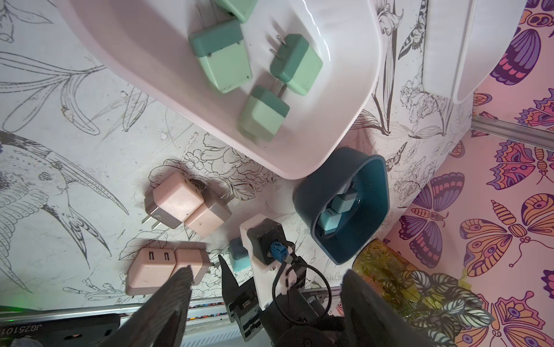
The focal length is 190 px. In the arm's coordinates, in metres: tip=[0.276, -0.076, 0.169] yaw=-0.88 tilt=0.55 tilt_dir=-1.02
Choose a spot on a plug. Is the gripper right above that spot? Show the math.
Plug: pixel (176, 198)
Going straight down, the gripper lands at: (190, 151)
Error right in the image ≈ -0.027 m
Error up in the image ≈ -0.033 m
Image right, in the arm's axes = (cos(yaw), sin(yaw)) = (cos(-0.88), sin(-0.88)) = (0.637, -0.771)
Image up, in the arm's axes = (-sin(yaw), cos(yaw)) = (0.771, 0.637)
Move = error right * image right + error up * image up = -0.027 * (0.637, -0.771) + (-0.033) * (0.771, 0.637) = (-0.043, 0.000) m
Target = tip + move = (0.276, -0.076) + (-0.043, 0.000) = (0.233, -0.076) m
Length of the move = sqrt((-0.043)^2 + 0.000^2) = 0.043 m
Lined up (within 0.02 m)? 0.043 >= 0.02, so no
